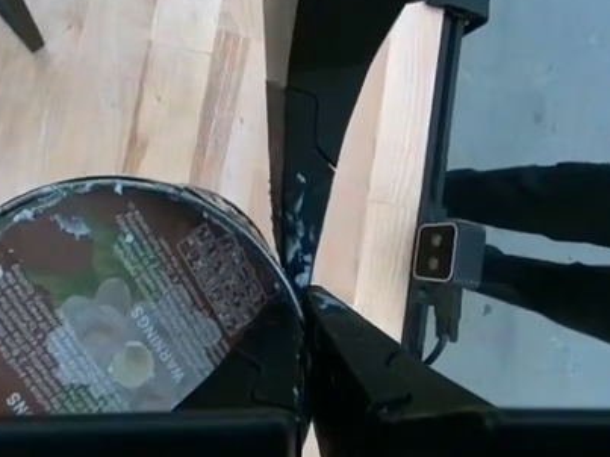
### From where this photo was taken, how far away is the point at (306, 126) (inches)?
roughly 3.9 in

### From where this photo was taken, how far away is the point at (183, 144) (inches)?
roughly 14.1 in

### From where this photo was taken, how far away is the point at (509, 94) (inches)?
roughly 56.3 in

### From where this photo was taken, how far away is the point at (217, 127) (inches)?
roughly 14.5 in

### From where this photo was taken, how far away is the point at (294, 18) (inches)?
roughly 3.5 in

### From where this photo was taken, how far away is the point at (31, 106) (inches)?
roughly 12.9 in

